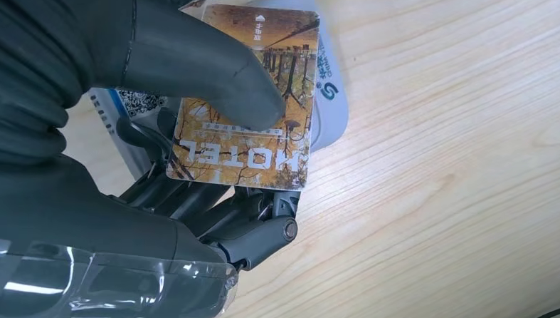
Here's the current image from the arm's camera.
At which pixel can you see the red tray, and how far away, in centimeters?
I can't answer that: there isn't a red tray in the photo.
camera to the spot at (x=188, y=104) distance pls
It's roughly 12.4 centimetres from the lens.
